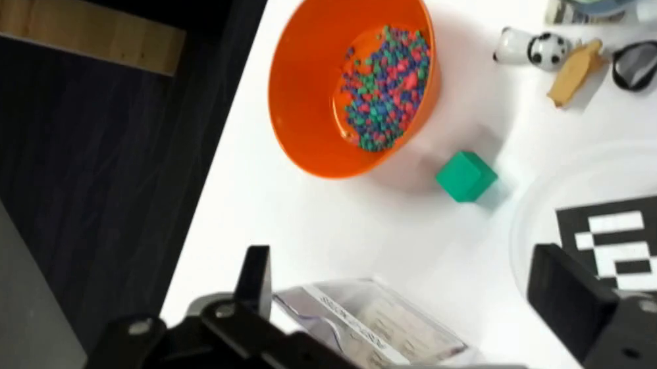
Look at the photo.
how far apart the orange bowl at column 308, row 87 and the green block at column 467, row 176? 7.4 inches.
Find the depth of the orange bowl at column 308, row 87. 18.8 inches.
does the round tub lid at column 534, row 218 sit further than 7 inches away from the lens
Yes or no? Yes.
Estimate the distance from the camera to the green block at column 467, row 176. 14.4 inches.
